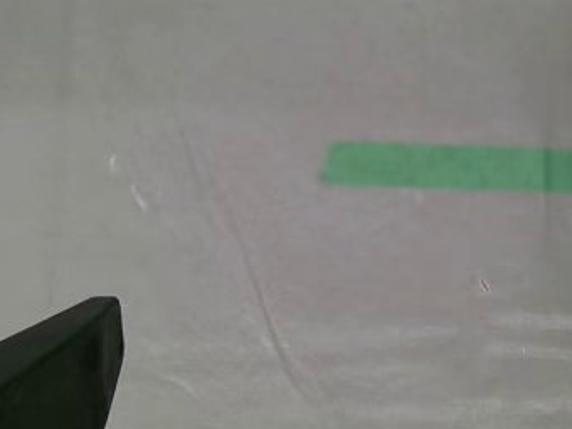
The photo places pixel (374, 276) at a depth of 27 centimetres.
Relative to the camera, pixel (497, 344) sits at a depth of 26 centimetres.
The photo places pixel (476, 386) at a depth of 26 centimetres.
